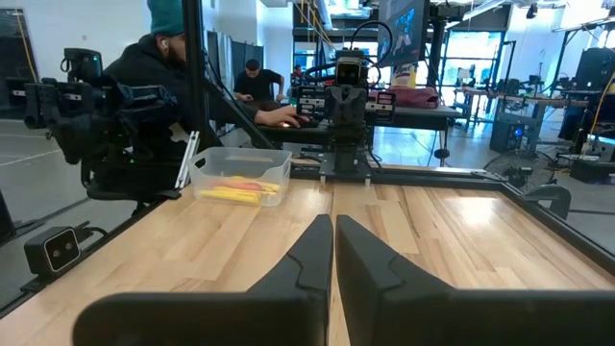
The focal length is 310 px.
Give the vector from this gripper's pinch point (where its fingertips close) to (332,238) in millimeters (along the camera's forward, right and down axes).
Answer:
(-24, -3, -1)

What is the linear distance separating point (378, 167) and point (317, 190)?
0.207 m

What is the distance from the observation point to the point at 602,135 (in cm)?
362.5

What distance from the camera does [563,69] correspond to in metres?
4.311

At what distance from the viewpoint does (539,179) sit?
251.8 cm

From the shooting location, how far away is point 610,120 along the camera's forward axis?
3.586 meters

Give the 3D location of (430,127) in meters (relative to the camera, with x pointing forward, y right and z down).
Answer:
(1.028, 0.413, -0.157)

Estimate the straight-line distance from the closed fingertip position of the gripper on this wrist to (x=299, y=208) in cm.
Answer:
50.4

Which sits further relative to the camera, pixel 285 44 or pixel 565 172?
pixel 285 44

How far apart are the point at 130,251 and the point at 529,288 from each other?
541mm

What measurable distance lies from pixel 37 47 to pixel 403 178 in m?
5.081

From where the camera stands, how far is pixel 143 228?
513 millimetres

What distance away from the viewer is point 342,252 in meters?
0.091

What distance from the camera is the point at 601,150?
3.582m

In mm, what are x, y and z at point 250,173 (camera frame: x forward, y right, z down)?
(760, -134, -3)

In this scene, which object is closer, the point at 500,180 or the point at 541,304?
the point at 541,304

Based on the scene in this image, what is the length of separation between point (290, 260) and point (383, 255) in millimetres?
22

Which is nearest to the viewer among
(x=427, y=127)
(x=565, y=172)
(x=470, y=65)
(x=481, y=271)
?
(x=481, y=271)

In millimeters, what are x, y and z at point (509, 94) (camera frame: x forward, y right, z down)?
(4347, 2877, -1128)

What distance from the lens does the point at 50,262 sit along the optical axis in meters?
0.378

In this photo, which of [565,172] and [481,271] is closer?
[481,271]

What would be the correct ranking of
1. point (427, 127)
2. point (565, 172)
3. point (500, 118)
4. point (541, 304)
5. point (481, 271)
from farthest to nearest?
1. point (500, 118)
2. point (565, 172)
3. point (427, 127)
4. point (481, 271)
5. point (541, 304)

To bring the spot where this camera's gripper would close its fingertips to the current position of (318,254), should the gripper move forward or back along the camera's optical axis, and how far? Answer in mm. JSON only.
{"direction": "back", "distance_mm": 35}

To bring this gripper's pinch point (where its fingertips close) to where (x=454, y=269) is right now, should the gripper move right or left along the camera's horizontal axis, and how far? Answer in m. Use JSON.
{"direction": "right", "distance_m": 0.194}

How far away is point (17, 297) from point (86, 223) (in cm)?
13.9

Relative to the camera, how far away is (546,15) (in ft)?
14.123

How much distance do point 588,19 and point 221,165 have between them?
5.561 meters
